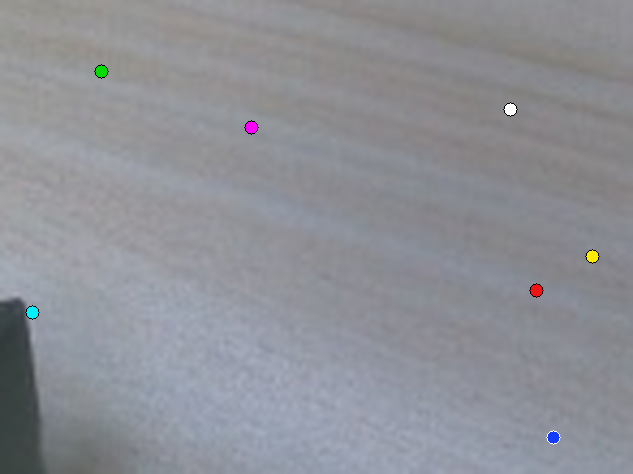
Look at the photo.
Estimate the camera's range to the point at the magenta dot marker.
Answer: ~5.0 inches
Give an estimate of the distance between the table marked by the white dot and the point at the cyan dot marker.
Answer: ~2.6 inches
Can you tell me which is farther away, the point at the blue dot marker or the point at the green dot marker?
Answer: the point at the green dot marker
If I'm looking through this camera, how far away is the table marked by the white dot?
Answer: ~4.9 inches
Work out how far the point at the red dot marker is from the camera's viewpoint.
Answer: ~4.4 inches
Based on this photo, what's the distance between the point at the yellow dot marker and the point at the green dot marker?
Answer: ~2.8 inches
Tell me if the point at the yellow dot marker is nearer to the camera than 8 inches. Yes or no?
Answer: yes
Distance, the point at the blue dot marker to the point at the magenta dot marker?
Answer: ~2.2 inches
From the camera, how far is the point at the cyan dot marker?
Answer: ~4.5 inches
